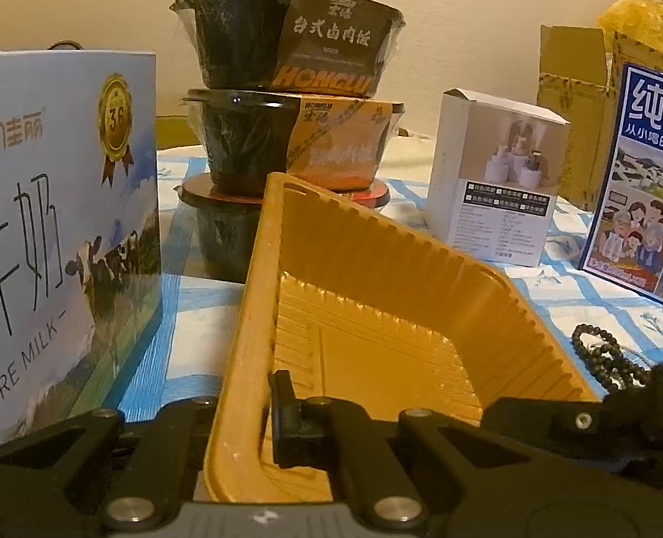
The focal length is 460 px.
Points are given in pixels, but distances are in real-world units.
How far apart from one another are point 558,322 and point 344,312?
23.2cm

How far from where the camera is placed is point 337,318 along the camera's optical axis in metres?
0.316

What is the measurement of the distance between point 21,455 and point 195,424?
4.1 centimetres

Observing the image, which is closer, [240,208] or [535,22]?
[240,208]

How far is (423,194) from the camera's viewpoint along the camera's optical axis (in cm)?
73.7

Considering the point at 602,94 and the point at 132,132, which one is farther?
the point at 602,94

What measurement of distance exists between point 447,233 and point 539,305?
0.143 metres

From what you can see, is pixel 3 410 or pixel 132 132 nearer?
pixel 3 410

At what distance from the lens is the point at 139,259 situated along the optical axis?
269mm

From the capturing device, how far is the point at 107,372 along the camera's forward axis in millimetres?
225

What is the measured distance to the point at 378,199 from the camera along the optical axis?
0.426 m

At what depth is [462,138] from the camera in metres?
0.479

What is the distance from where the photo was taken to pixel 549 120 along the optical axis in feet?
1.500

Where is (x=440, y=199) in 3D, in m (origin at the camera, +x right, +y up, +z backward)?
(0.136, 0.084, -0.547)

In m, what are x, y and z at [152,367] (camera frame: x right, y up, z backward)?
(-0.118, -0.066, -0.281)

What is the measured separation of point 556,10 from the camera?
1.196 m

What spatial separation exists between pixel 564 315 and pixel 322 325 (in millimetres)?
275

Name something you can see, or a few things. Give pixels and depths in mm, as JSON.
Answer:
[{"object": "yellow tray", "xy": [374, 301], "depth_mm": 352}]
